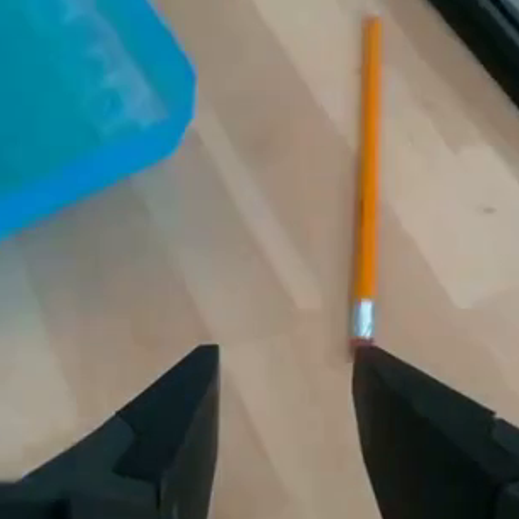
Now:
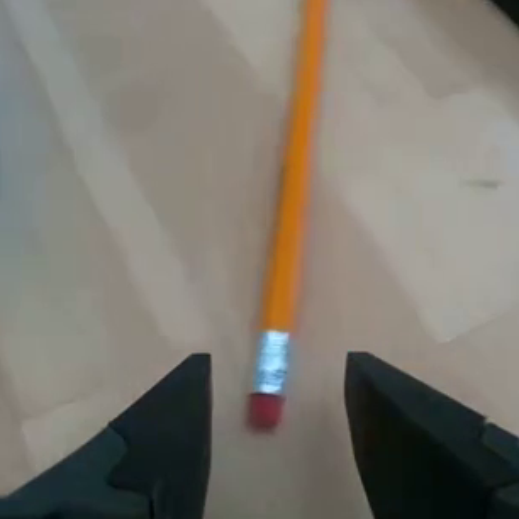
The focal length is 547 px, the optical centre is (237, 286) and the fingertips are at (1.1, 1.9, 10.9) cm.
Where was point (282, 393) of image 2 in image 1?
[371, 339]
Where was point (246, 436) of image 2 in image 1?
[351, 365]
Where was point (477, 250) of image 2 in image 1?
[483, 254]
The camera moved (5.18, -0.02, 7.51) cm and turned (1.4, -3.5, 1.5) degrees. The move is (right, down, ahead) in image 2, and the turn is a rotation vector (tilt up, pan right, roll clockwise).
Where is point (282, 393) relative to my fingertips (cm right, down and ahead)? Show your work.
Match in image 1: (371, 339)
Lens distortion: small
Corrected for the turn = (371, 339) rotated by (-1.4, 3.5, -1.5) degrees = (409, 350)
Shift in x = 409 − 282 = 127 px
Pixels from centre = 409 − 237 = 172 px
Depth = (focal length × move right − pixels from centre × move ahead) ÷ shift = (547 × 5.18 − 172 × 7.51) ÷ 127 = (2833.46 − 1291.72) ÷ 127 = 1541.74 ÷ 127 = 12.1 cm
Right of the camera = (x − centre x) × depth ÷ focal length = (282 − 237) × 12.1 ÷ 547 = 1.0 cm
Down from the camera = (y − centre y) × depth ÷ focal length = (393 − 286) × 12.1 ÷ 547 = 2.4 cm
From the fingertips = (right, down, depth) − fingertips = (1.0, 2.4, 12.1) − (1.1, 1.9, 10.9) = (-0.1, 0.5, 1.2) cm
If I closed now, would that point be between the fingertips? maybe
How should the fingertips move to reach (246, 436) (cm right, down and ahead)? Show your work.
Match in image 1: (351, 365)
Lens distortion: small
Corrected for the turn = (351, 365) rotated by (-1.4, 3.5, -1.5) degrees = (389, 376)
Shift in x = 389 − 246 = 143 px
Pixels from centre = 389 − 237 = 152 px
Depth = (focal length × move right − pixels from centre × move ahead) ÷ shift = (547 × 5.18 − 152 × 7.51) ÷ 143 = (2833.46 − 1141.52) ÷ 143 = 1691.94 ÷ 143 = 11.8 cm
Right of the camera = (x − centre x) × depth ÷ focal length = (246 − 237) × 11.8 ÷ 547 = 0.2 cm
Down from the camera = (y − centre y) × depth ÷ focal length = (436 − 286) × 11.8 ÷ 547 = 3.2 cm
From the fingertips = (right, down, depth) − fingertips = (0.2, 3.2, 11.8) − (1.1, 1.9, 10.9) = (-0.9, 1.3, 0.9) cm
If I closed now, would that point be between the fingertips? maybe
